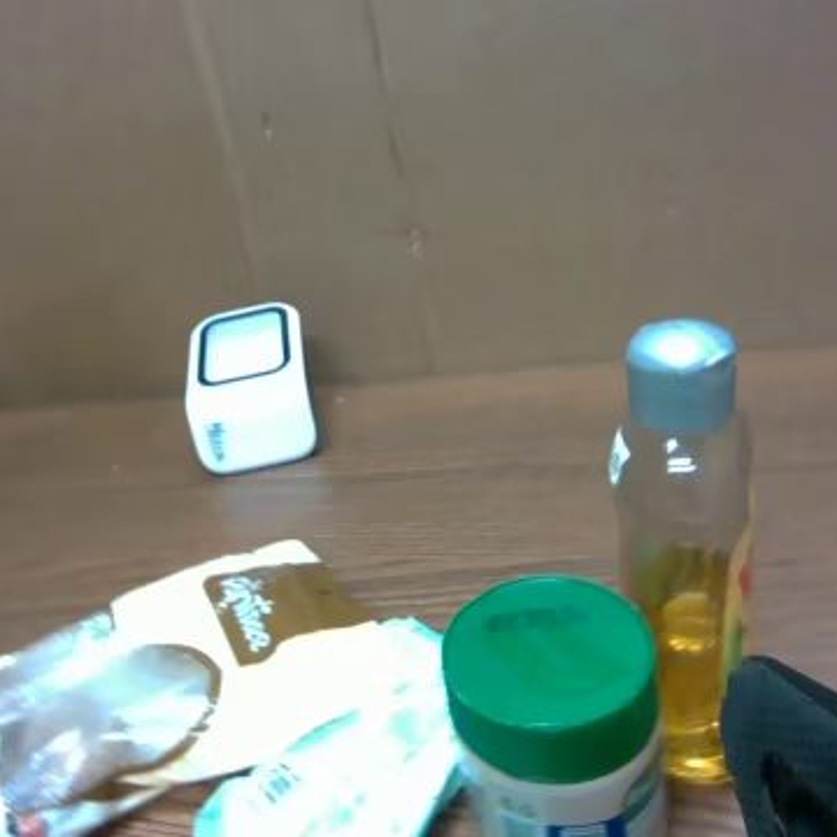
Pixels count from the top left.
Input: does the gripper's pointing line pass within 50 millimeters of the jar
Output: No.
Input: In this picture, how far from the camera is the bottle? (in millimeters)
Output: 231 millimeters.
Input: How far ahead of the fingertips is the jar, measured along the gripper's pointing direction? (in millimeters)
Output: Still 97 millimeters.
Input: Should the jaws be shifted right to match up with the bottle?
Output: Yes.
